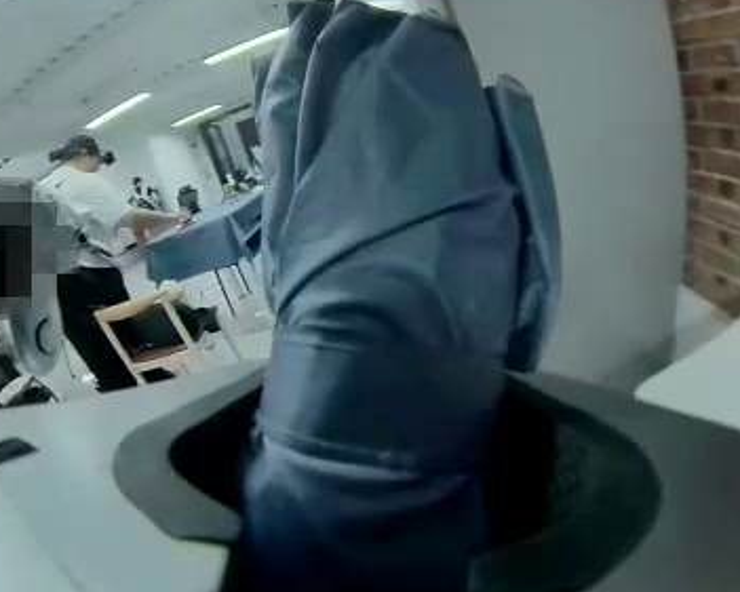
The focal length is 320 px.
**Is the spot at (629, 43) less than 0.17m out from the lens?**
Nope.

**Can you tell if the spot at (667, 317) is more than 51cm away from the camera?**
Yep.

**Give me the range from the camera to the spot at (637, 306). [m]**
Approx. 0.637m.

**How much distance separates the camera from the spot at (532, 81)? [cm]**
Approx. 37.8cm.

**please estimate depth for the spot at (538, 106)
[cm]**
Approx. 39.8cm.

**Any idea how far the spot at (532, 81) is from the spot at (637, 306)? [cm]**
Approx. 59.3cm.

